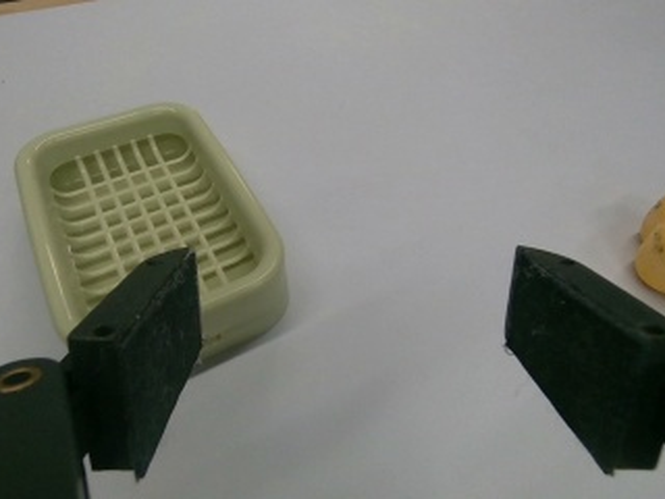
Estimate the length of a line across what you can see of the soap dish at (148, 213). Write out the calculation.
Real size ≈ 8.6 cm
Edge pixels: (39, 274), (266, 214)
Size in pixels = √((266 − 39)² + (274 − 214)²) = 235 px
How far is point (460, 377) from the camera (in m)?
0.177
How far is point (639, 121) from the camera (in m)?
0.287
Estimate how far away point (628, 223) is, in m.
0.232
